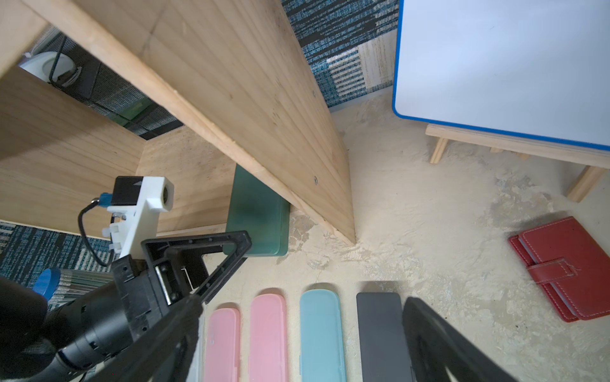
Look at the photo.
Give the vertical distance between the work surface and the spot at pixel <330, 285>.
0.0 cm
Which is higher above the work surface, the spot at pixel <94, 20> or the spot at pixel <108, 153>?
the spot at pixel <94, 20>
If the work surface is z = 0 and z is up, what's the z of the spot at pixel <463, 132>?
8.8 cm
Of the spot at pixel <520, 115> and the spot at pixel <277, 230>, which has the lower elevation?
the spot at pixel <520, 115>
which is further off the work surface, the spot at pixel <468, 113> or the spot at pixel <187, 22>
the spot at pixel <187, 22>
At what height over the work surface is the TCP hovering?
32.5 cm
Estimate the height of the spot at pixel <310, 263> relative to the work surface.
0.0 cm
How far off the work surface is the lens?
42.3 cm
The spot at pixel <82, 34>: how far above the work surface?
41.3 cm
